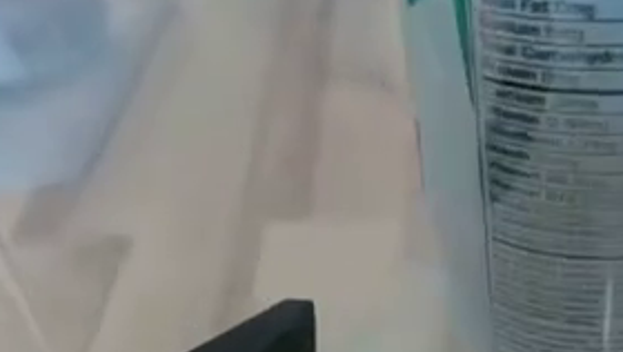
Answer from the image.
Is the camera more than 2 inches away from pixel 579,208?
yes
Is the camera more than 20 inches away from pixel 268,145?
no
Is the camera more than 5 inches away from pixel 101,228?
yes
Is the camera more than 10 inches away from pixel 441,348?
no
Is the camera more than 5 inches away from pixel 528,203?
no
